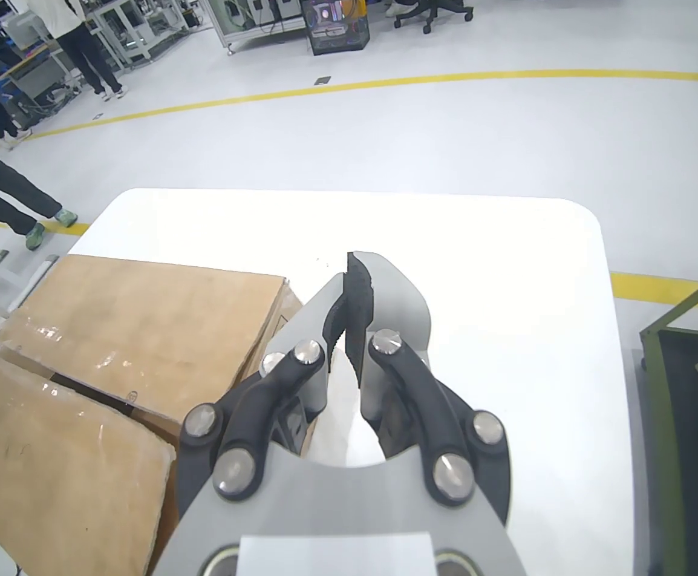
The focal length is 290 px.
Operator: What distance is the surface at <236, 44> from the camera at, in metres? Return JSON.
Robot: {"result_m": 3.08}
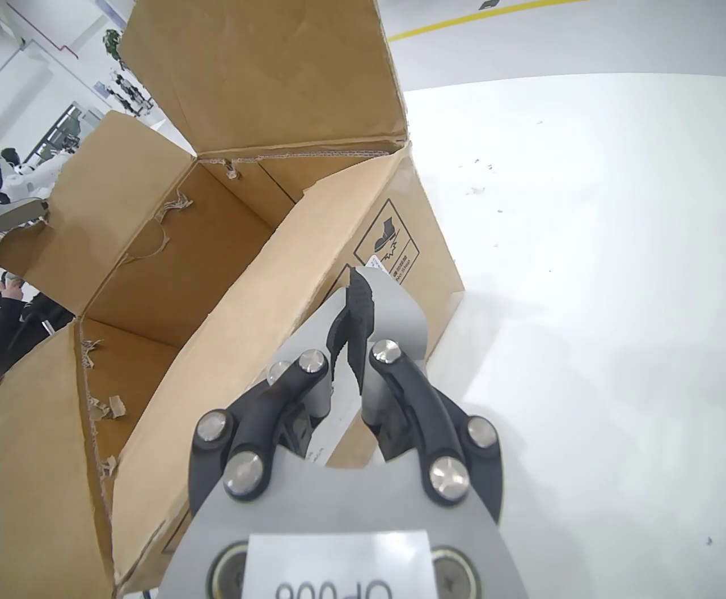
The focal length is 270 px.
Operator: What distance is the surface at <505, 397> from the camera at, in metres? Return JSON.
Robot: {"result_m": 0.20}
